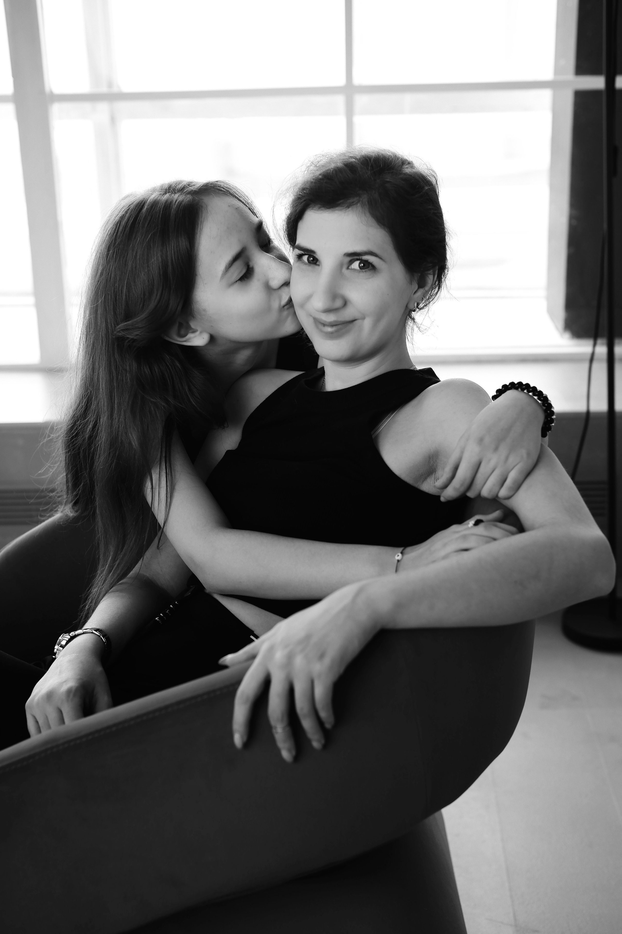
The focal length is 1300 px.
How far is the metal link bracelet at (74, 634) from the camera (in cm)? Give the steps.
Endpoints: (55, 644), (111, 648)
Actual size ~ 5.9 cm
Size in the image = sqrt((111 - 55)**2 + (648 - 644)**2) = 56 px
Distance = focal length * actual size / size in the image = 1300 * 5.9 / 56 = 137.0 cm
